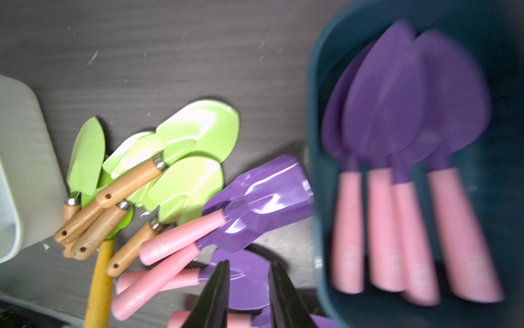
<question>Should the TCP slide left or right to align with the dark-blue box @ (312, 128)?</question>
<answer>right</answer>
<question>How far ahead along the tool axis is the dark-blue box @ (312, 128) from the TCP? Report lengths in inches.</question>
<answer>~2.9in</answer>
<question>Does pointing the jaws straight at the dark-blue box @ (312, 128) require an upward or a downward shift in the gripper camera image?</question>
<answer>up</answer>
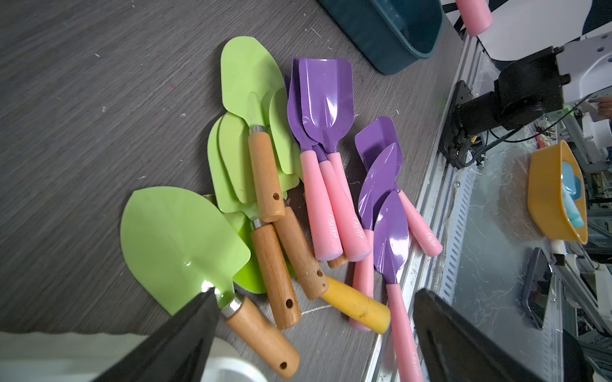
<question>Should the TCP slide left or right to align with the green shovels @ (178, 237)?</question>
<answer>left</answer>
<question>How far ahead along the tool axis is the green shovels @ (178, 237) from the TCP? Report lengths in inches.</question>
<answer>~2.5in</answer>
